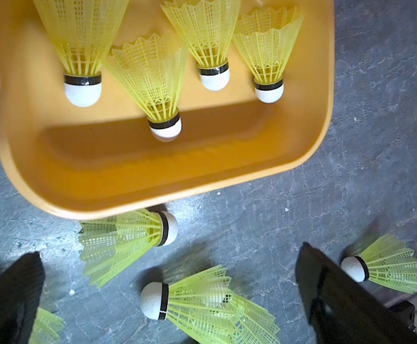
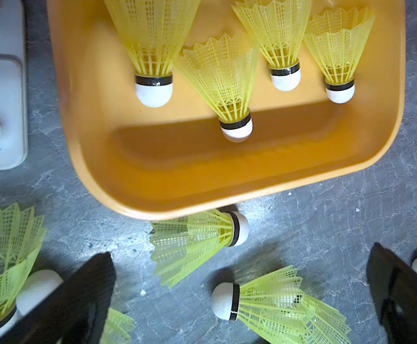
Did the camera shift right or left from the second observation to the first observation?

Right.

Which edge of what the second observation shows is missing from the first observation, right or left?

Left.

